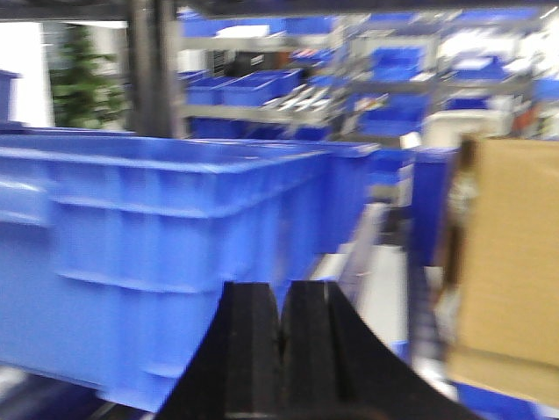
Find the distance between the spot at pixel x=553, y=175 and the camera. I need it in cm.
The depth is 29.6cm.
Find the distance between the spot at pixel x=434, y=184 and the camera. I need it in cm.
The depth is 63.6cm.
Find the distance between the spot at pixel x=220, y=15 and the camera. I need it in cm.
The depth is 96.8cm.
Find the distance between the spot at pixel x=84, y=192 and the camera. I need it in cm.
The depth is 26.8cm.
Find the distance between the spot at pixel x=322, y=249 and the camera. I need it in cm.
The depth is 68.3cm.
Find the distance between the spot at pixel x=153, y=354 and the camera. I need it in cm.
The depth is 28.3cm.
